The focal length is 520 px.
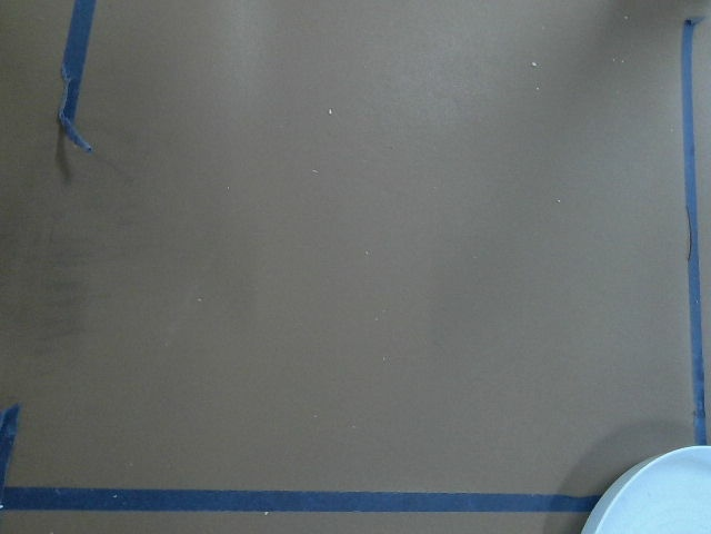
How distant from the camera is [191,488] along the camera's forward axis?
0.249 meters

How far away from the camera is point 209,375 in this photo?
258 mm

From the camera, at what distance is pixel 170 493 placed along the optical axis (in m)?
0.246

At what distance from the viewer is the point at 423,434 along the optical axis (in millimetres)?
285

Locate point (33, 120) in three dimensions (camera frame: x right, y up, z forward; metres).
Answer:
(-0.158, 0.073, 0.252)

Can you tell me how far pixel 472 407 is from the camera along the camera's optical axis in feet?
0.968

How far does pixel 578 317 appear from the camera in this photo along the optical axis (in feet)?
1.062

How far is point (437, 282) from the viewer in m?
0.300

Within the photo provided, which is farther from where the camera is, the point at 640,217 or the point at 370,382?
the point at 640,217

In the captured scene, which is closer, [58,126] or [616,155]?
[58,126]

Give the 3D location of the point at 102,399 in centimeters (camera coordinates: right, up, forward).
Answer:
(-12.0, -6.1, 24.4)

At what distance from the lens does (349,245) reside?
0.289m

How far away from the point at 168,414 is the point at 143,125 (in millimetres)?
147

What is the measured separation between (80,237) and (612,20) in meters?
0.375

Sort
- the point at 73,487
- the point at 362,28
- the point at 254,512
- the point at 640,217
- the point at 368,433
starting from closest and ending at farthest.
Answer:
1. the point at 73,487
2. the point at 254,512
3. the point at 368,433
4. the point at 362,28
5. the point at 640,217

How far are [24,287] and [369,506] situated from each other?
0.661 feet

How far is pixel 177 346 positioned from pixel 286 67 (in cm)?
16.5

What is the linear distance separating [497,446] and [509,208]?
142mm

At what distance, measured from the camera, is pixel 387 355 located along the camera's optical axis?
28.6cm

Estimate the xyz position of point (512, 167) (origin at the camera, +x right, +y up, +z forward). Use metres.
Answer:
(0.099, 0.065, 0.326)

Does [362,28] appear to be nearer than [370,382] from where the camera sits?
No

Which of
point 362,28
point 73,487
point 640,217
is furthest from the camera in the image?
point 640,217

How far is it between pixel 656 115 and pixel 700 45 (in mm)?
81
